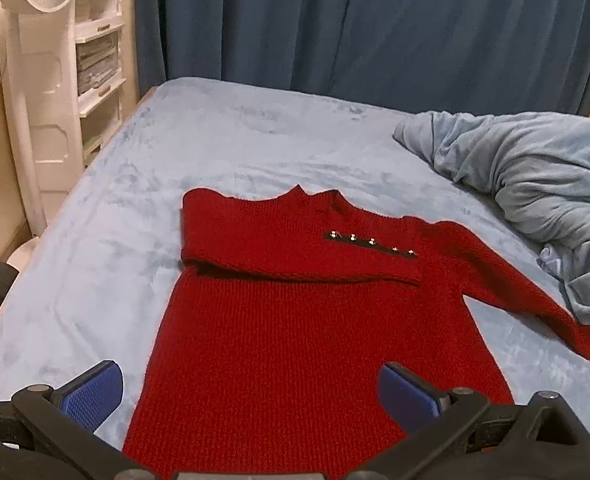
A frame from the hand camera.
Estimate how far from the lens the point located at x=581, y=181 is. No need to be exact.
approximately 70 cm
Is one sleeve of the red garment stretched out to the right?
Yes, one sleeve extends out to the right.
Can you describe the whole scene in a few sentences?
A red knit garment is spread out on a pale blue bed, with its top part folded over and one sleeve stretched out to the right. Bunched-up pale fabric sits on the right side of the bed, dark curtains hang behind it, and a white drawer unit stands on the left. Two dark gripper parts with blue pads reach in from the bottom of the view.
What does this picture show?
It shows a partly folded red knit garment lying on a pale blue bed, with gripper jaws in the foreground.
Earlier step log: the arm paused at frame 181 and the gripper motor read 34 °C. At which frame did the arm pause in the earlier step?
The arm paused at frame 181.
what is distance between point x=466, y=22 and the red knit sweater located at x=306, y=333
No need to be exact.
approximately 142 cm
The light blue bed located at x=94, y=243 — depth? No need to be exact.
approximately 55 cm
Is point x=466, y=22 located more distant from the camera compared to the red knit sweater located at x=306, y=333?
yes
